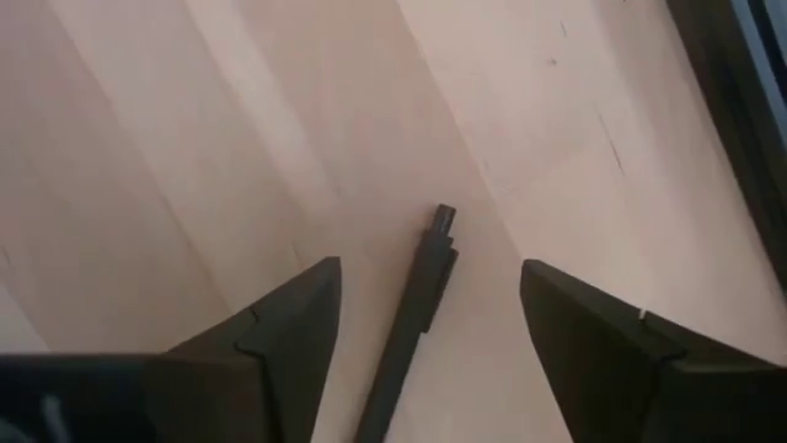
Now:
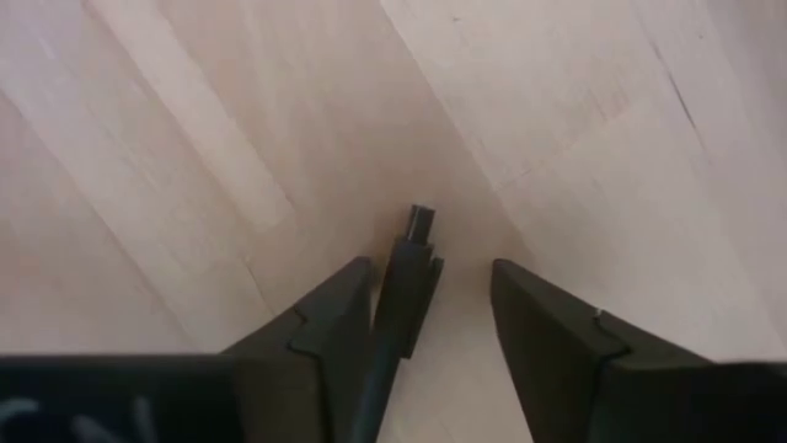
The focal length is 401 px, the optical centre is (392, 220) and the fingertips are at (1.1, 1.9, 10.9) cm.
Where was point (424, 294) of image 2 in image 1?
[442, 279]
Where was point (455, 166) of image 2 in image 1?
[467, 179]
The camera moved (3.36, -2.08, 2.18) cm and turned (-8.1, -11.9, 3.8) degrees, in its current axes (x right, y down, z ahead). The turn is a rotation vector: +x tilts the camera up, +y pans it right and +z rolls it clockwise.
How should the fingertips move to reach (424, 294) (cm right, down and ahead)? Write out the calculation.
Match in image 1: (442, 279)
Lens distortion: small
Without the rotation = (442, 279) rotated by (8.1, 11.9, -3.8) degrees = (531, 217)
Parallax in x = 531 − 424 = 107 px
Pixels from centre = 531 − 392 = 139 px
Depth = (focal length × move right − pixels from centre × move ahead) ÷ parallax = (401 × 3.36 − 139 × 2.18) ÷ 107 = (1347.36 − 303.02) ÷ 107 = 1044.34 ÷ 107 = 9.8 cm
Right of the camera = (x − centre x) × depth ÷ focal length = (424 − 392) × 9.8 ÷ 401 = 0.8 cm
Down from the camera = (y − centre y) × depth ÷ focal length = (294 − 220) × 9.8 ÷ 401 = 1.8 cm
From the fingertips = (right, down, depth) − fingertips = (0.8, 1.8, 9.8) − (1.1, 1.9, 10.9) = (-0.3, -0.1, -1.1) cm
Between the fingers? yes
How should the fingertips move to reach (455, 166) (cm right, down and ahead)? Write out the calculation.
Match in image 1: (467, 179)
Lens distortion: small
Without the rotation = (467, 179) rotated by (8.1, 11.9, -3.8) degrees = (556, 107)
Parallax in x = 556 − 455 = 101 px
Pixels from centre = 556 − 392 = 164 px
Depth = (focal length × move right − pixels from centre × move ahead) ÷ parallax = (401 × 3.36 − 164 × 2.18) ÷ 101 = (1347.36 − 357.52) ÷ 101 = 989.84 ÷ 101 = 9.8 cm
Right of the camera = (x − centre x) × depth ÷ focal length = (455 − 392) × 9.8 ÷ 401 = 1.5 cm
Down from the camera = (y − centre y) × depth ÷ focal length = (166 − 220) × 9.8 ÷ 401 = -1.3 cm
From the fingertips = (right, down, depth) − fingertips = (1.5, -1.3, 9.8) − (1.1, 1.9, 10.9) = (0.4, -3.2, -1.1) cm
Between the fingers? no
